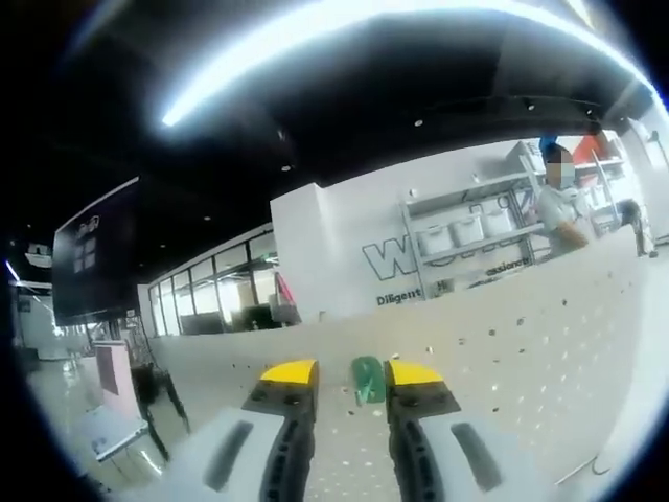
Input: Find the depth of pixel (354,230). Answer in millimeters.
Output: 2760
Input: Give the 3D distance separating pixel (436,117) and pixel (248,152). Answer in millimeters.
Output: 2138
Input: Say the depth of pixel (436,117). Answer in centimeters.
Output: 199.1
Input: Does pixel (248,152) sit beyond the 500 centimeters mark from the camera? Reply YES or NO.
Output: NO.
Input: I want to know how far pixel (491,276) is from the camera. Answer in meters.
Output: 2.202
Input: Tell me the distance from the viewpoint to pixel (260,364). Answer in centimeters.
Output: 19.2
